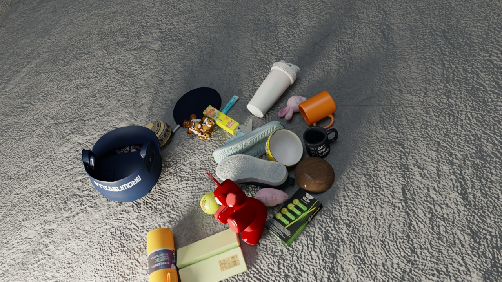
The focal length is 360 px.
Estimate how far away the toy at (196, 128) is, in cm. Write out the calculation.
Endpoints: (183, 121), (212, 131)
Physical size ≈ 10.9 cm
Size in pixels = √((212 − 183)² + (131 − 121)²) = 31 px
Depth = focal length × physical size ÷ size in pixels = 360 × 10.9 ÷ 31 = 126.6 cm
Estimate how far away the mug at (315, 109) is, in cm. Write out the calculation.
Endpoints: (312, 96), (328, 128)
Physical size ≈ 11.4 cm
Size in pixels = √((328 − 312)² + (128 − 96)²) = 36 px
Depth = focal length × physical size ÷ size in pixels = 360 × 11.4 ÷ 36 = 114.0 cm
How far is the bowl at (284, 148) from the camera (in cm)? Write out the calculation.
Endpoints: (287, 129), (287, 167)
Physical size ≈ 11.7 cm
Size in pixels = 167 − 129 = 38 px
Depth = focal length × physical size ÷ size in pixels = 360 × 11.7 ÷ 38 = 110.8 cm
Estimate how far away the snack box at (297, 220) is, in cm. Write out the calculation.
Endpoints: (311, 195), (275, 236)
Physical size ≈ 15.2 cm
Size in pixels = √((311 − 275)² + (236 − 195)²) = 55 px
Depth = focal length × physical size ÷ size in pixels = 360 × 15.2 ÷ 55 = 99.5 cm
